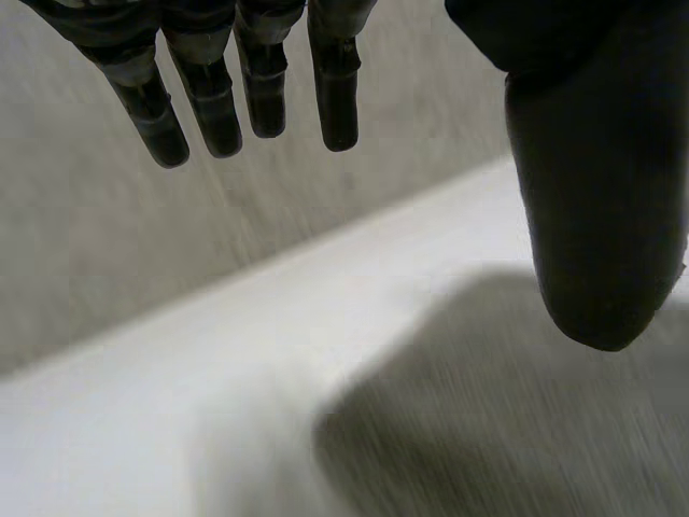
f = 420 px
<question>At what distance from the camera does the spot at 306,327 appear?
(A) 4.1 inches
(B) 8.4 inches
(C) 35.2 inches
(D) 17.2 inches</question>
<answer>(D)</answer>
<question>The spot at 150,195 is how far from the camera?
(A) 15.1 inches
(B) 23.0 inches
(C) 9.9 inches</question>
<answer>(B)</answer>
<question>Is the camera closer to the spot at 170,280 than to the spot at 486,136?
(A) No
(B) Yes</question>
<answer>(B)</answer>
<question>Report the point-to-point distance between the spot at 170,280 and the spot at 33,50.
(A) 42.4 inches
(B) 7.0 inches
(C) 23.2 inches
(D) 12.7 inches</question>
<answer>(D)</answer>
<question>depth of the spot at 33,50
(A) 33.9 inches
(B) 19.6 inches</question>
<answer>(B)</answer>
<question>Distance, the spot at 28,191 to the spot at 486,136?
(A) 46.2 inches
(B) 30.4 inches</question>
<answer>(B)</answer>
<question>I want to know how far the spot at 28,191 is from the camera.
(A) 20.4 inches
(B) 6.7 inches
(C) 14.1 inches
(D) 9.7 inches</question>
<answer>(A)</answer>
